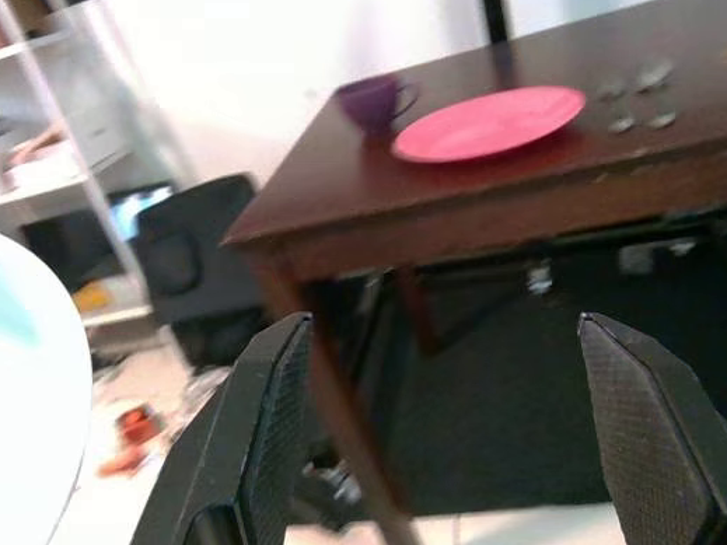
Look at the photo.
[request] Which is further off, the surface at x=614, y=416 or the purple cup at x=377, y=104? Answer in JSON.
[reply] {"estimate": "purple cup at x=377, y=104"}
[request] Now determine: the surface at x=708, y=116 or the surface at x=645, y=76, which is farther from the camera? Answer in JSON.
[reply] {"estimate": "surface at x=645, y=76"}
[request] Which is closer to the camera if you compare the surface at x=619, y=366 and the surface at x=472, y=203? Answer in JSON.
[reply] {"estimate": "surface at x=619, y=366"}
